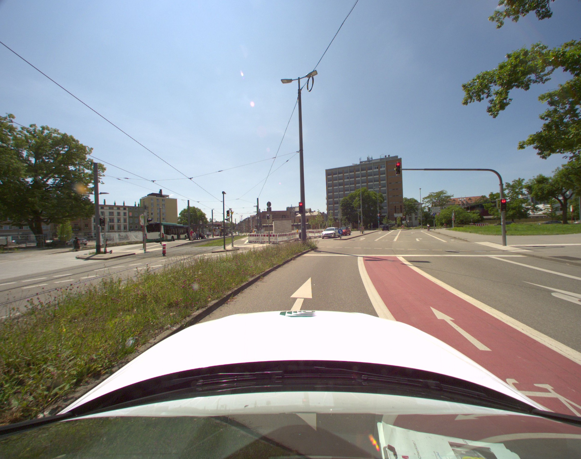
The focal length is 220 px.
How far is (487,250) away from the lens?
12.9 m

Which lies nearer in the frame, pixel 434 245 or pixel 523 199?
pixel 434 245

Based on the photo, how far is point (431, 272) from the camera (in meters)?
7.23

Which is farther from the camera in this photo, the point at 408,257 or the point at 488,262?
the point at 408,257

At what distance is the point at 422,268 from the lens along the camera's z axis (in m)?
7.96

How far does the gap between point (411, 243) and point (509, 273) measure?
11.4 meters

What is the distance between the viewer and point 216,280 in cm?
510

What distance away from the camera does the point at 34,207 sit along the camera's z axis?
33.2 m

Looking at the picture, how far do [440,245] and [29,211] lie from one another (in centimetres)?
5807

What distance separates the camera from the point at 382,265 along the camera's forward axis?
8518mm

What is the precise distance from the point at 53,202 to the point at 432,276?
4943 centimetres

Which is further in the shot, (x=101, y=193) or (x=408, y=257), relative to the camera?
(x=101, y=193)

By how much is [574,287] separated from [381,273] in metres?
4.35

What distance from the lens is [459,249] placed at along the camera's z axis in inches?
532

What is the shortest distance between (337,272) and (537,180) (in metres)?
56.3

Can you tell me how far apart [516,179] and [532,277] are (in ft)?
320

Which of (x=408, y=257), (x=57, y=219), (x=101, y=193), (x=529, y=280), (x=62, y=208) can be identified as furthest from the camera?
(x=57, y=219)

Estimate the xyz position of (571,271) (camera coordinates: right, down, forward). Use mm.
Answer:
(8936, 1364, 7023)

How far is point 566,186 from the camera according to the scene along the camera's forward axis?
1258 cm

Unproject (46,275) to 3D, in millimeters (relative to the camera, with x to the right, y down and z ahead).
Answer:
(-10343, 1947, 9077)

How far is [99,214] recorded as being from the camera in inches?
687

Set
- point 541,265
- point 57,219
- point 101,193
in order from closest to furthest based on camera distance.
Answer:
1. point 541,265
2. point 101,193
3. point 57,219

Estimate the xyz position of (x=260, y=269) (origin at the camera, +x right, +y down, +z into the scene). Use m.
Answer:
(-1.09, 1.32, 7.01)
